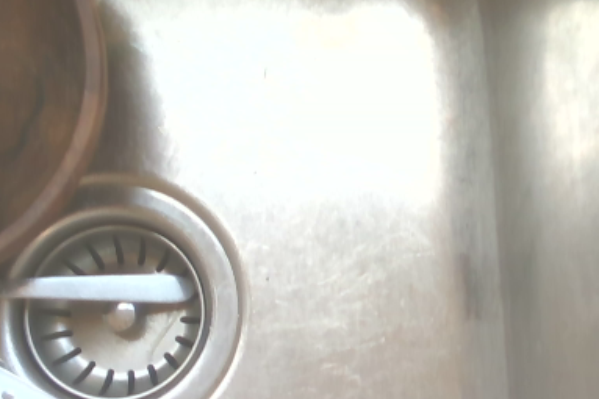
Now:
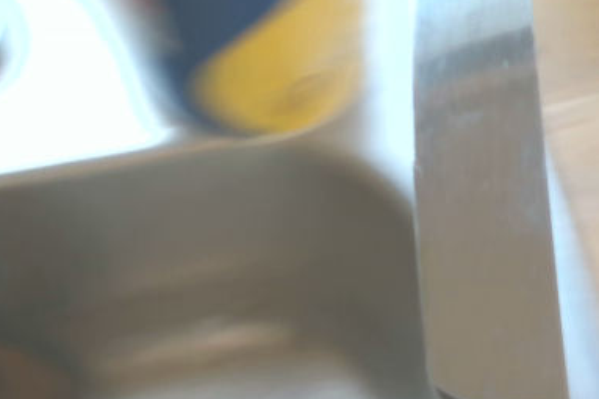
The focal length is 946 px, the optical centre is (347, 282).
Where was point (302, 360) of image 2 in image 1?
out of view
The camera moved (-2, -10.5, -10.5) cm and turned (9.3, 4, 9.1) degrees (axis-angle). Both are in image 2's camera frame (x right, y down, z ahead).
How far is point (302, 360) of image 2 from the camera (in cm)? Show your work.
In image 1: out of view, so can't triangulate
Estimated depth ≈ 53.4 cm
